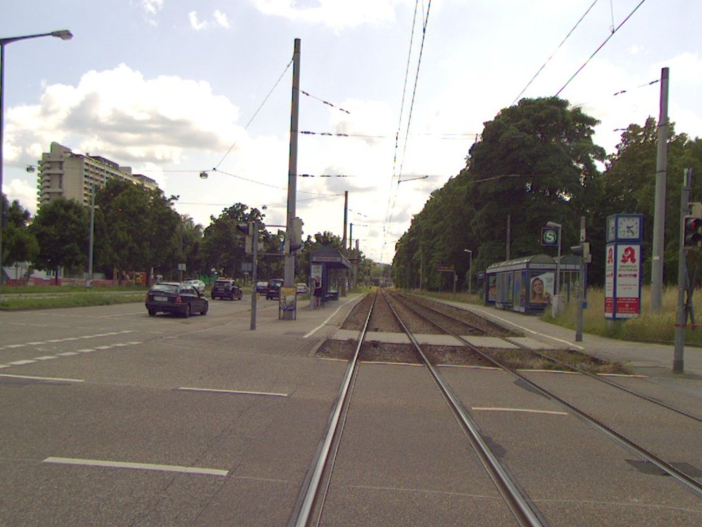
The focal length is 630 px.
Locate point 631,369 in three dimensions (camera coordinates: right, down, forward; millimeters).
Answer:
(5200, 1919, 12293)

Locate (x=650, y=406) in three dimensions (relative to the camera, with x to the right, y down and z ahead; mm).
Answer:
(3819, 1780, 8453)

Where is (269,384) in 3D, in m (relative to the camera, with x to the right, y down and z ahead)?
(-1.13, 1.62, 8.64)

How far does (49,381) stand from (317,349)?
6224 mm

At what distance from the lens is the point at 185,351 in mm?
11929

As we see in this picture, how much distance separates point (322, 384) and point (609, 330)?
14.4m

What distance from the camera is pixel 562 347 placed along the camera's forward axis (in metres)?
16.3

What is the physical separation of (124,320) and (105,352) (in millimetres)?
8837

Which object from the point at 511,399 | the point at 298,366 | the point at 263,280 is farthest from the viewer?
the point at 263,280

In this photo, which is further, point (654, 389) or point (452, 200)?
point (452, 200)

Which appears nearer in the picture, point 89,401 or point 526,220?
point 89,401

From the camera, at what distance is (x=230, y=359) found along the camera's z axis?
11134 millimetres

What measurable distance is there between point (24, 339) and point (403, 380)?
8.12 meters

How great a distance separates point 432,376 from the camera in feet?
34.5

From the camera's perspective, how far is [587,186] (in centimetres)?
6528

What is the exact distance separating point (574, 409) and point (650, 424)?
3.04ft

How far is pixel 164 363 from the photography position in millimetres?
10171

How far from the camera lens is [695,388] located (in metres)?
10.2

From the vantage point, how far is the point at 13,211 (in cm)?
5912

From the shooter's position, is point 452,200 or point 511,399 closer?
point 511,399

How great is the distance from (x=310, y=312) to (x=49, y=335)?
13.5 metres

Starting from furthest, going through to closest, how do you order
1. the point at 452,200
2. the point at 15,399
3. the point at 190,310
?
1. the point at 452,200
2. the point at 190,310
3. the point at 15,399

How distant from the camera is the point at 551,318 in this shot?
27.1 metres
